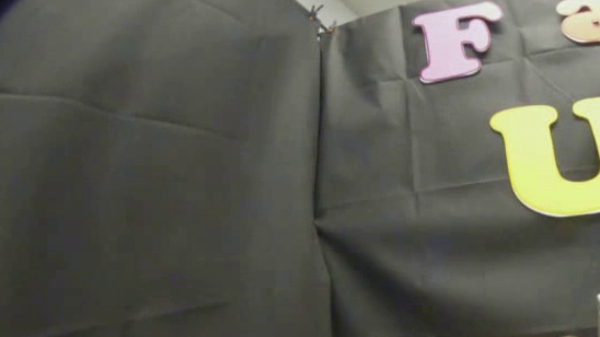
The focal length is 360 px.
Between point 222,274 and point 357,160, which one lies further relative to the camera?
point 357,160

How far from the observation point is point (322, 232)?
98.6 centimetres

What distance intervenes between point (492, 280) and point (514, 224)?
6.33 inches

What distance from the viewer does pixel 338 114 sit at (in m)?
1.10

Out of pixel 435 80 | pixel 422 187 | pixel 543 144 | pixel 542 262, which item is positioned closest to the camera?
pixel 542 262

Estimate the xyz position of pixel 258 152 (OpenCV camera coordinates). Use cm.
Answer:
(-10.9, -4.9, 91.9)

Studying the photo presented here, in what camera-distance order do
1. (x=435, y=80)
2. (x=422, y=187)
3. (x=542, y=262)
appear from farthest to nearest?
(x=435, y=80) > (x=422, y=187) > (x=542, y=262)

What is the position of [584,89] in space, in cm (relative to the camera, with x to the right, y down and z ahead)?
(69.9, -29.7, 68.9)

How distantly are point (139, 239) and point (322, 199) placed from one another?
545 mm

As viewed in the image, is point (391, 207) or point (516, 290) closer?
point (516, 290)

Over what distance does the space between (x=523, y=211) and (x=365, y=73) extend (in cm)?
72.9

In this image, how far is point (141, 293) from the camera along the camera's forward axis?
1.914 ft

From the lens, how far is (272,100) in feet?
3.34

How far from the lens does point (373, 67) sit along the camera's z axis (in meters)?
1.13

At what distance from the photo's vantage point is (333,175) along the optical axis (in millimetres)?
1020

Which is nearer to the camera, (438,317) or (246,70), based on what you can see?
(438,317)

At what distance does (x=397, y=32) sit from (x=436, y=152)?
591 mm

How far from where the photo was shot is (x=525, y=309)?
1.953ft

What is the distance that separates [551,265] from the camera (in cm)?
59.6

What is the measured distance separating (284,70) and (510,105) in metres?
0.69

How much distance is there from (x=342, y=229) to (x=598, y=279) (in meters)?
0.68

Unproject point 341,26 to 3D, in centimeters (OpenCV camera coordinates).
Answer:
(10.8, -66.0, 133.4)

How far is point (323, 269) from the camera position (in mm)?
906
